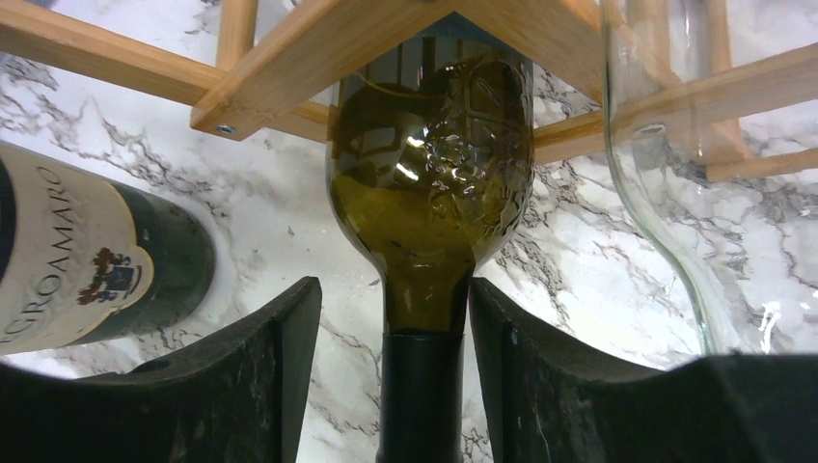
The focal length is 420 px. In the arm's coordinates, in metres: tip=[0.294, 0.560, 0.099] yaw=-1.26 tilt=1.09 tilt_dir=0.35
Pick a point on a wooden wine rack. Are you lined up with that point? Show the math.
Wooden wine rack: at (248, 94)
Where the gripper would land if lowered vertically: (396, 287)
Gap right in the image ≈ -0.042 m
Gap up in the image ≈ 0.056 m
Image right, in the arm's axes = (cos(yaw), sin(yaw)) = (cos(-1.26), sin(-1.26)) = (0.306, -0.952)
Image up, in the arm's axes = (-sin(yaw), cos(yaw)) = (0.952, 0.306)
Move = gap right * image right + gap up * image up = -0.042 * (0.306, -0.952) + 0.056 * (0.952, 0.306) = (0.040, 0.057) m
Goal = tip + move = (0.294, 0.560) + (0.040, 0.057) = (0.334, 0.617) m
Distance to move = sqrt(0.040^2 + 0.057^2) = 0.070 m
Lined up (within 0.02 m)? 0.070 >= 0.02, so no
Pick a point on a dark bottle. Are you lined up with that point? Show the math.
Dark bottle: at (430, 149)
Where the gripper would land if lowered vertically: (396, 287)
Gap right in the image ≈ 0.013 m
Gap up in the image ≈ 0.038 m
Image right, in the arm's axes = (cos(yaw), sin(yaw)) = (cos(-1.26), sin(-1.26)) = (0.306, -0.952)
Image up, in the arm's axes = (-sin(yaw), cos(yaw)) = (0.952, 0.306)
Move = gap right * image right + gap up * image up = 0.013 * (0.306, -0.952) + 0.038 * (0.952, 0.306) = (0.040, -0.001) m
Goal = tip + move = (0.294, 0.560) + (0.040, -0.001) = (0.334, 0.559) m
Distance to move = sqrt(0.040^2 + (-0.001)^2) = 0.040 m
Lined up (within 0.02 m)? 0.040 >= 0.02, so no
